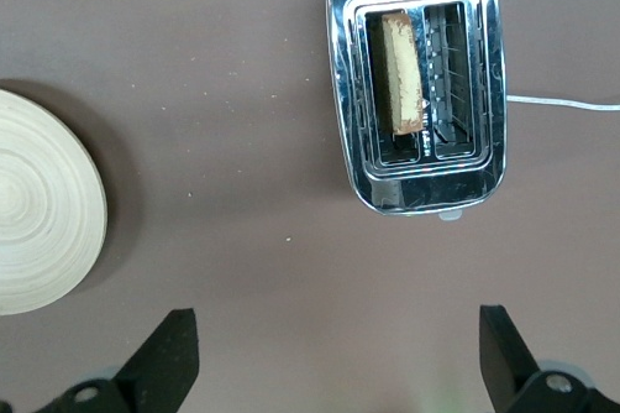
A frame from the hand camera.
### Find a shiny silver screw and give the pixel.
(553, 382)

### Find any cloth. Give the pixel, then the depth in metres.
The camera can't see the cloth from here.

